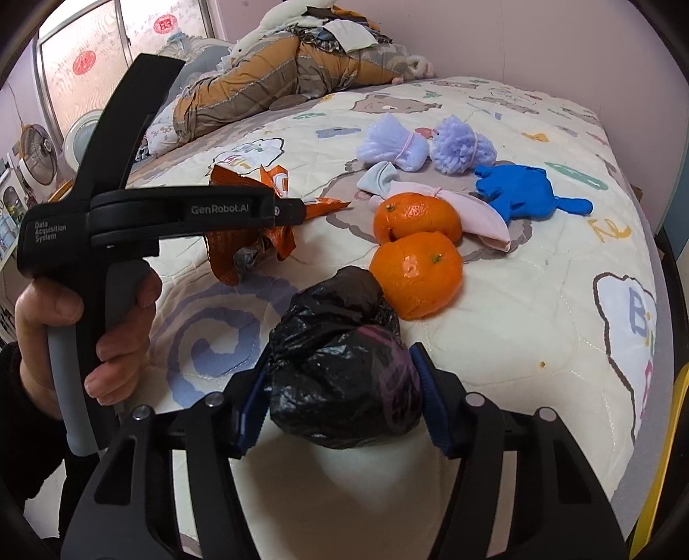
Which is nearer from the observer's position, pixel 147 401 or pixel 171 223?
pixel 171 223

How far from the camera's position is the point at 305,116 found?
604 mm

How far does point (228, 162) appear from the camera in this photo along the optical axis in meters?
0.40

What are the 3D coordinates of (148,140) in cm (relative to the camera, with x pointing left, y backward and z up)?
(92.2, -84.2, 64.8)

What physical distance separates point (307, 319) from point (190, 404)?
92 millimetres

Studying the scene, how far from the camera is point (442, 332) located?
137 mm

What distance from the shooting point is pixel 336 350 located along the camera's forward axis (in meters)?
0.09

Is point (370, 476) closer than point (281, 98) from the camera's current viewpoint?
Yes

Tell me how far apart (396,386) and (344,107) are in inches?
28.73

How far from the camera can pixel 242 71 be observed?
2.677 ft

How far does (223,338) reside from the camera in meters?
0.15

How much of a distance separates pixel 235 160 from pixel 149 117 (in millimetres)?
358

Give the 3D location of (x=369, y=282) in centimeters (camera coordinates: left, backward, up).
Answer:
(-1.1, -12.2, -0.2)

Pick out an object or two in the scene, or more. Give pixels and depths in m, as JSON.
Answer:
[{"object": "bed quilt", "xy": [538, 302], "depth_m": 0.133}, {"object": "blue glove", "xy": [526, 190], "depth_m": 0.184}, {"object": "crumpled black trash bag", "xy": [340, 362], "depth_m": 0.084}]

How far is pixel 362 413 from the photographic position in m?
0.08

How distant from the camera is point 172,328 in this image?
153 mm

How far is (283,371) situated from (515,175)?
245 millimetres

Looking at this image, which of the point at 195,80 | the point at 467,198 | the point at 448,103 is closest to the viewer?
the point at 467,198
